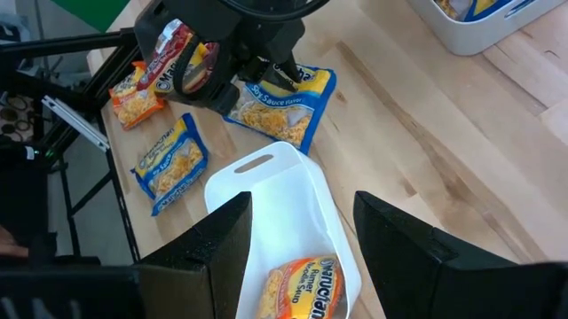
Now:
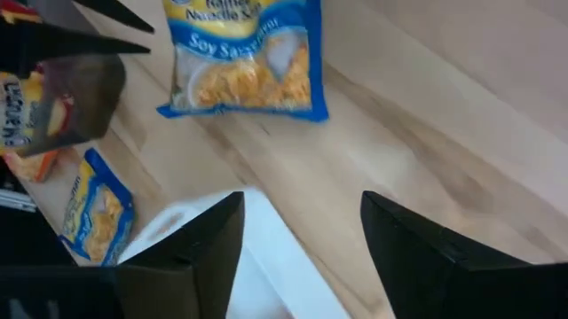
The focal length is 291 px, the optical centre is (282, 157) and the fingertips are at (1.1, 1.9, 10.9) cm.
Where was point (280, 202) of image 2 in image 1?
[331, 177]
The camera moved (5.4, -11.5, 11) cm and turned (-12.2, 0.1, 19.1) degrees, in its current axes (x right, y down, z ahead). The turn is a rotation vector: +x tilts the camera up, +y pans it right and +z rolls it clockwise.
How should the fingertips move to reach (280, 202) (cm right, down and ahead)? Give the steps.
Match in image 1: (331, 177)
Lens distortion: small
Without the rotation = (331, 177) rotated by (12.2, -0.1, -19.1) degrees = (325, 98)
Parallax in y = 98 − 202 = -104 px
Pixels from centre = 98 − 157 = -59 px
Depth = (focal length × move down − pixels from centre × move ahead) / parallax = (291 × (-11.5) − (-59) × 11) / (-104) = (-3346.5 − (-649)) / (-104) = -2697.5 / (-104) = 25.9 cm
Right of the camera = (x − centre x) × depth / focal length = (280 − 282) × 25.9 / 291 = -0.2 cm
Down from the camera = (y − centre y) × depth / focal length = (202 − 157) × 25.9 / 291 = 4.0 cm
From the fingertips = (right, down, depth) − fingertips = (-0.2, 4.0, 25.9) − (1.1, 1.9, 10.9) = (-1.3, 2.1, 15.0) cm
If I closed now, would that point be between the fingertips? no
